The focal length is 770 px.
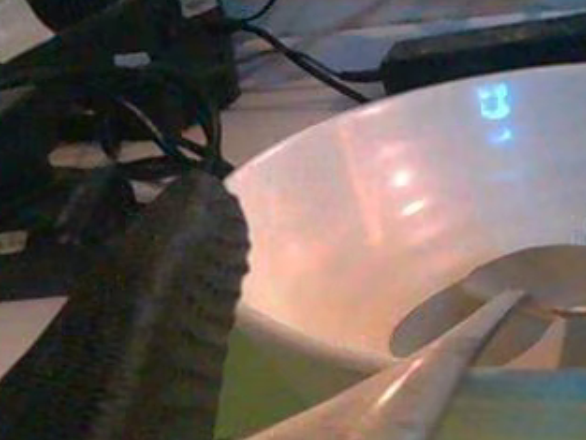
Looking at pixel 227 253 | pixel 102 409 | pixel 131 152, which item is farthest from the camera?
pixel 131 152

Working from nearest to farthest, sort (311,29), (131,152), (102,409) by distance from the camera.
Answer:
(102,409) → (131,152) → (311,29)

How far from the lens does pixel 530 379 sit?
9.9 cm

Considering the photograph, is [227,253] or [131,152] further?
[131,152]

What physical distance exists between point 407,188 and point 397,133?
1.7 centimetres

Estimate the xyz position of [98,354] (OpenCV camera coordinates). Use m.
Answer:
(-0.016, 0.011, 0.067)

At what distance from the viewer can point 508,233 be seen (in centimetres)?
22.2

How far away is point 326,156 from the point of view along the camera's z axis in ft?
0.728

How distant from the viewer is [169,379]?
0.071 m

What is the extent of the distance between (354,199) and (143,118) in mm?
214

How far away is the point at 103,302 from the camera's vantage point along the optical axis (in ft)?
0.241

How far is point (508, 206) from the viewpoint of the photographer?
223mm

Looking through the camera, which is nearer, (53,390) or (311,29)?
(53,390)

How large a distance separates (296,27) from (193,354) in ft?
1.577

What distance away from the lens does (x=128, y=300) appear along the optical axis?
2.85 inches

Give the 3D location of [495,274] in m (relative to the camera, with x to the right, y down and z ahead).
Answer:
(0.059, 0.016, 0.216)

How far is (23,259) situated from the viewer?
1.083 ft

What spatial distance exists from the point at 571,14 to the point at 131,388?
434mm

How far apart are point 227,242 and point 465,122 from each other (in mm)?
152

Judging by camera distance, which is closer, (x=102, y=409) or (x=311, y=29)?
(x=102, y=409)

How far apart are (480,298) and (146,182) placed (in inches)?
9.40

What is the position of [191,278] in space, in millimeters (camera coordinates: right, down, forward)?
(-10, 6, 80)

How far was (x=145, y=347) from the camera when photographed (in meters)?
0.067
